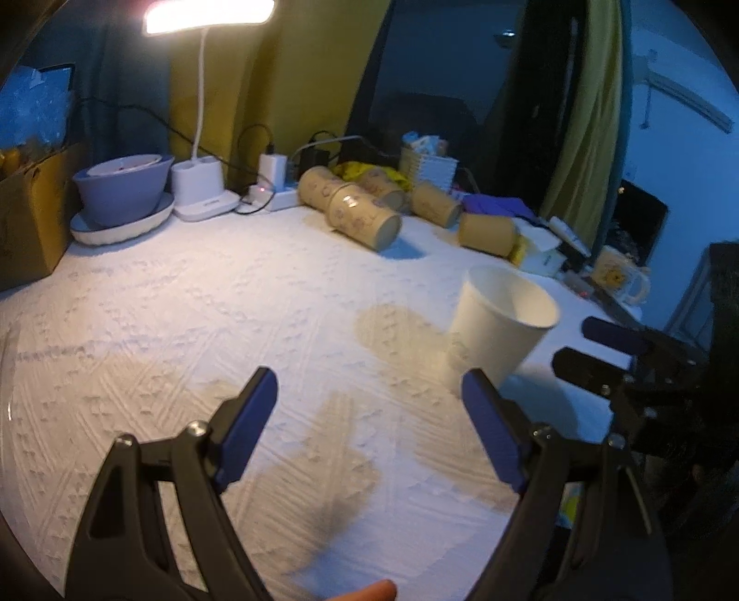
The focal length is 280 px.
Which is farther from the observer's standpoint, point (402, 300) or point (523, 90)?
point (523, 90)

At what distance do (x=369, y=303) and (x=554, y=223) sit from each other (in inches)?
20.53

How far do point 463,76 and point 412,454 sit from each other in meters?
0.989

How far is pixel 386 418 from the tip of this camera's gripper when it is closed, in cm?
5.9

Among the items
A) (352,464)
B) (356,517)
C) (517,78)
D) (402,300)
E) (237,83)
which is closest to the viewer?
(356,517)

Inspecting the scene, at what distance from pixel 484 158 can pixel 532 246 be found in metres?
0.822

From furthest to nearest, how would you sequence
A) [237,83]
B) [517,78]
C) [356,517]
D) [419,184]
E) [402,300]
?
1. [517,78]
2. [419,184]
3. [237,83]
4. [402,300]
5. [356,517]

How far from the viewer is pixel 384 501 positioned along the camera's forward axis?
0.407 ft

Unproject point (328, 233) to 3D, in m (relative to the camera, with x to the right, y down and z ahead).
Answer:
(-0.054, -0.092, 0.386)

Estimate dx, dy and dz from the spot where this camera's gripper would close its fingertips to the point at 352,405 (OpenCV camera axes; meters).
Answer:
(-0.009, 0.034, 0.044)

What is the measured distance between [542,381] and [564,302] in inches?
8.10

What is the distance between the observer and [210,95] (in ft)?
0.980

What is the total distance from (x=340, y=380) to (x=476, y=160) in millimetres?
1085

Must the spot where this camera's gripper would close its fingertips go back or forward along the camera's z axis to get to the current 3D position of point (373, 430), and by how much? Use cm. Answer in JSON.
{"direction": "forward", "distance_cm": 3.1}

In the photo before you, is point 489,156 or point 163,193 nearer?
point 163,193

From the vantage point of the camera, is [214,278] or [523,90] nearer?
[214,278]

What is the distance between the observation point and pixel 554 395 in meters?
0.207

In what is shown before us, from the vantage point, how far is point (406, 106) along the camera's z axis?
604mm

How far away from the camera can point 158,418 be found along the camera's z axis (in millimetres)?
126

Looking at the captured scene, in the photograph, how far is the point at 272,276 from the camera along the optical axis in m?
0.275

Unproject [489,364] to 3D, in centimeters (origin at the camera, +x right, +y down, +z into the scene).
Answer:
(7.8, 4.2, 16.6)

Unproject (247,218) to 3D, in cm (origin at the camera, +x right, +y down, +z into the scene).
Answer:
(-17.9, -12.0, 38.3)

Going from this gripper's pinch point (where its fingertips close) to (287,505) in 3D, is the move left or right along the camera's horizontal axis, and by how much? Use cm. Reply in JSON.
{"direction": "left", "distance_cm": 4.0}

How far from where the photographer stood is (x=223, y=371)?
171 millimetres

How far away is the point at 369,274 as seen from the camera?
1.034 feet

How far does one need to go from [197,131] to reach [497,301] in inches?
18.14

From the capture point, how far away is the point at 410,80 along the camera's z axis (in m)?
0.559
